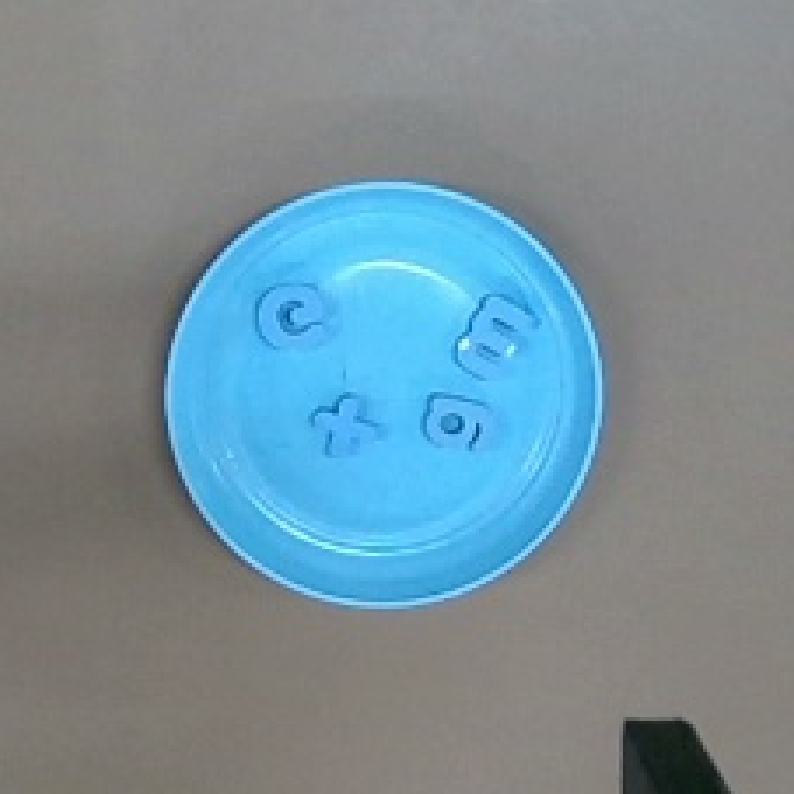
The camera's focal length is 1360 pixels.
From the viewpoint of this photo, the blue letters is 0.631 metres away.
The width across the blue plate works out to 0.200 metres.
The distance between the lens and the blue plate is 0.633 metres.
